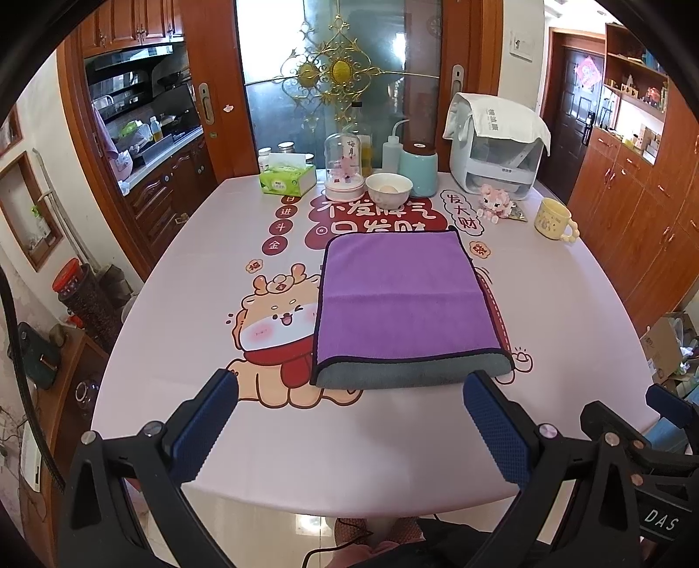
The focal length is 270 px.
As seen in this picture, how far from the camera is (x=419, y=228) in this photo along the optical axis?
1.898 feet

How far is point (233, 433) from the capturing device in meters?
0.304

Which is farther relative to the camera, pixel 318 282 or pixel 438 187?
pixel 438 187

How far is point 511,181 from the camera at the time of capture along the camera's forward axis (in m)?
0.622

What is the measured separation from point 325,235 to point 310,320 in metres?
0.225

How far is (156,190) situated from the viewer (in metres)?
1.247

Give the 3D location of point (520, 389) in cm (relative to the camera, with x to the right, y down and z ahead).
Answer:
(26.1, 14.0, 32.6)

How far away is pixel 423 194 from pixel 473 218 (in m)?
0.148

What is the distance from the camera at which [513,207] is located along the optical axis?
0.638m

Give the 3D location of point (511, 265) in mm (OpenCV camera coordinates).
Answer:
(351, -65, 496)

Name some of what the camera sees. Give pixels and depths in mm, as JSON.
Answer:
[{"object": "white bowl", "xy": [388, 189], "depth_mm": 620}, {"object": "table", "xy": [174, 306], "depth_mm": 452}, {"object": "teal canister", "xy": [418, 171], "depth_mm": 608}]

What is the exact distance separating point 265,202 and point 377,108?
0.456m

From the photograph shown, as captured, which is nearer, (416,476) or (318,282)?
(416,476)

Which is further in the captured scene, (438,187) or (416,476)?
(438,187)

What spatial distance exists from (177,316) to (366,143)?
677mm

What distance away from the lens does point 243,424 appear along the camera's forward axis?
1.029ft

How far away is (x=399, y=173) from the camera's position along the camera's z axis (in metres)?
0.646

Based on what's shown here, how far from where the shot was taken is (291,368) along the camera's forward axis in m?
0.369
